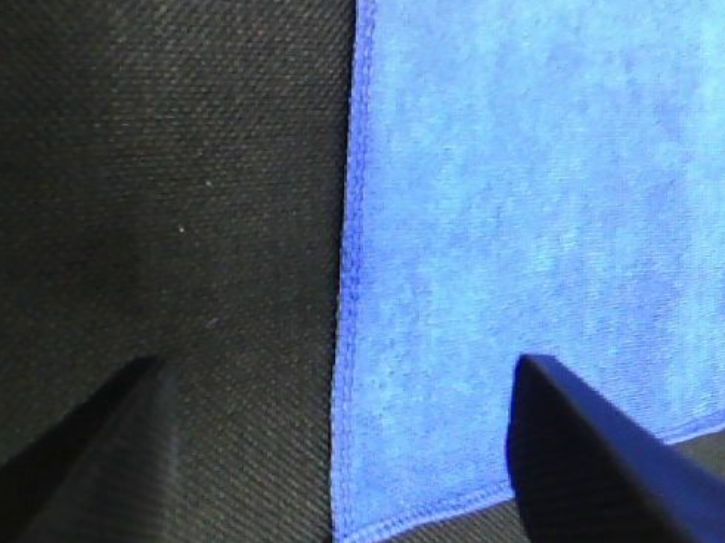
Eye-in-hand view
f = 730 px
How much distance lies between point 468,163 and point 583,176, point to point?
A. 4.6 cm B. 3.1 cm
A
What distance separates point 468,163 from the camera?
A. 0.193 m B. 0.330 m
A
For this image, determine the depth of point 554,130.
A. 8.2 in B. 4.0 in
A
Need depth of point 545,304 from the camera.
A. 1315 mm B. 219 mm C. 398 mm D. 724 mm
B
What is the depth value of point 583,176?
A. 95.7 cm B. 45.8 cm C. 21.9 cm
C
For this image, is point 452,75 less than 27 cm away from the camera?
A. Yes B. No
A
